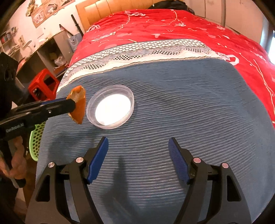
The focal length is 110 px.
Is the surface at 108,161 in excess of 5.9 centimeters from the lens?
yep
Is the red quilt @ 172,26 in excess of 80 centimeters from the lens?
nope
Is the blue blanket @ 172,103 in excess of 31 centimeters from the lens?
nope
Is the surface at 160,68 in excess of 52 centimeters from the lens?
nope
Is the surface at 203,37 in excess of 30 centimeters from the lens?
yep
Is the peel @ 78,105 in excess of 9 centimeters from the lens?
yep
